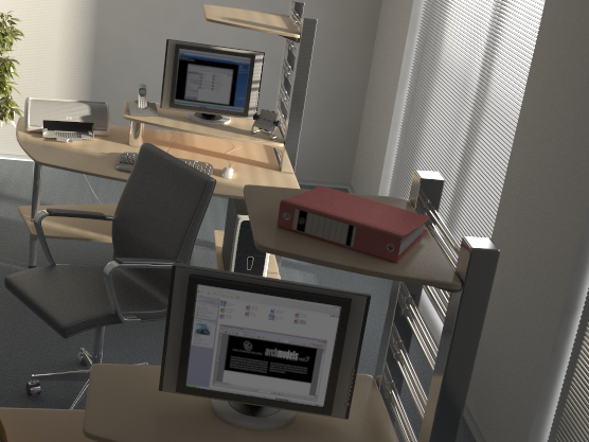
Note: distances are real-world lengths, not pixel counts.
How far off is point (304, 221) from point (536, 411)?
184 cm

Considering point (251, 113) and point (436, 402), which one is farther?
point (251, 113)

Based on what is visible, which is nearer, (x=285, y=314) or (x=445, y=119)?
(x=285, y=314)

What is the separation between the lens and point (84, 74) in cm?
656

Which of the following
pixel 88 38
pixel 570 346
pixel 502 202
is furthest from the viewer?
pixel 88 38

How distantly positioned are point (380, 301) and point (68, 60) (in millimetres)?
2794

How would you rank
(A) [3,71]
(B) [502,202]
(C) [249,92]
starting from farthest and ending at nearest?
1. (A) [3,71]
2. (C) [249,92]
3. (B) [502,202]

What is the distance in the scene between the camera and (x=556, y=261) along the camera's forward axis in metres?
3.61

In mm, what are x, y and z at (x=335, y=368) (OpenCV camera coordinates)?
(109, 390, 2509)

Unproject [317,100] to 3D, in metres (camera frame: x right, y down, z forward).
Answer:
(0.17, -0.88, 6.84)

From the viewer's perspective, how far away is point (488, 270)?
7.17 feet

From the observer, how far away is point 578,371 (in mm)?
3521

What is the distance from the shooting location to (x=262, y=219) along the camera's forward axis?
2384mm

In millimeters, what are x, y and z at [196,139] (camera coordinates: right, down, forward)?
(-550, -461, 5327)

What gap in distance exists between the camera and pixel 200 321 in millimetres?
2492

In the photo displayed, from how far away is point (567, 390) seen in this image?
11.8 ft

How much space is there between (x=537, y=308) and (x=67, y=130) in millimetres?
2709

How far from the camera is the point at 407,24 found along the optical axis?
5.93m

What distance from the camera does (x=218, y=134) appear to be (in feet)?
16.3

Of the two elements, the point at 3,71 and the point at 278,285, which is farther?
the point at 3,71

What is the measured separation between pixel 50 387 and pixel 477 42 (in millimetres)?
2700

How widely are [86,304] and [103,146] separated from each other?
1.42m

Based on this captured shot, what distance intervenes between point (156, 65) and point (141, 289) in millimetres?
2891
